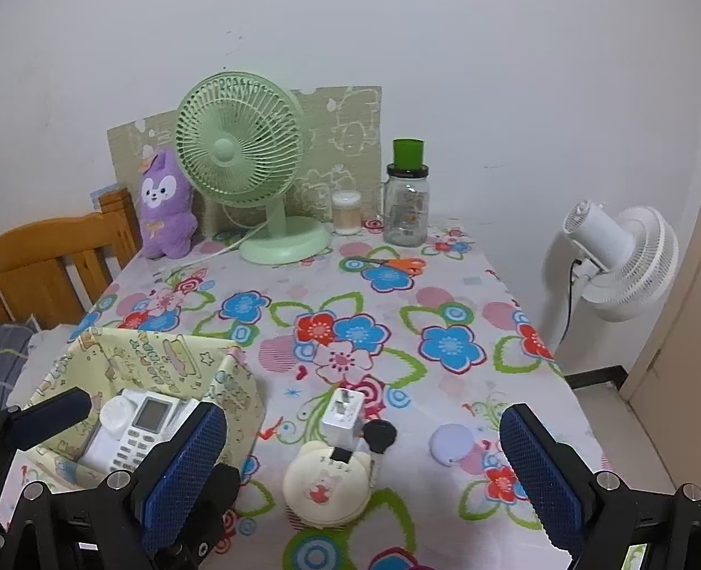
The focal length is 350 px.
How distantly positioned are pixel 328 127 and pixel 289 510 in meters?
0.635

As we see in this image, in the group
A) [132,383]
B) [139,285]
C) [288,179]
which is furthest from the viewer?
[139,285]

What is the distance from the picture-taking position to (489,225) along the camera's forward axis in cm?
75.4

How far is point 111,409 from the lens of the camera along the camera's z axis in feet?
0.941

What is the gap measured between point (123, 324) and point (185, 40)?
1.806 feet

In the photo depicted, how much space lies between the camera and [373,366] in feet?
1.235

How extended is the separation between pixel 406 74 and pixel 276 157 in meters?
0.334

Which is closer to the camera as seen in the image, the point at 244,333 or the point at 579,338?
the point at 244,333

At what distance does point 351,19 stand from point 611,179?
2.369ft

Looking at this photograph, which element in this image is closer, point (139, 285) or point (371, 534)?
point (371, 534)

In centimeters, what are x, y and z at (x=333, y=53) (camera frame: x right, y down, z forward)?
(-3.6, -44.1, 55.3)

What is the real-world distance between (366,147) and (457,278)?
1.079 ft

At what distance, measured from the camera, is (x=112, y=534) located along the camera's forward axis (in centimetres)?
4.4

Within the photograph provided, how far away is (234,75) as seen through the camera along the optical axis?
1.294 ft

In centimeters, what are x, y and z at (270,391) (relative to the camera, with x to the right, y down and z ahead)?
(-8.6, 11.3, 35.0)

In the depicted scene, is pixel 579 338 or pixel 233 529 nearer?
pixel 233 529

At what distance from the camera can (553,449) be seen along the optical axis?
0.074m

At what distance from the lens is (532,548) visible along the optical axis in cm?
18.6

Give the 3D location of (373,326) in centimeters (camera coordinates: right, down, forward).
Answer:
(2.9, 5.2, 43.4)

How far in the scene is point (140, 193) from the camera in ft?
1.996

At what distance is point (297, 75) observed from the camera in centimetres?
57.4

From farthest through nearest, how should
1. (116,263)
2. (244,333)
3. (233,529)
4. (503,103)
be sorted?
(116,263), (503,103), (244,333), (233,529)

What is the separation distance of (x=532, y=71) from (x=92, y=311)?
981 mm
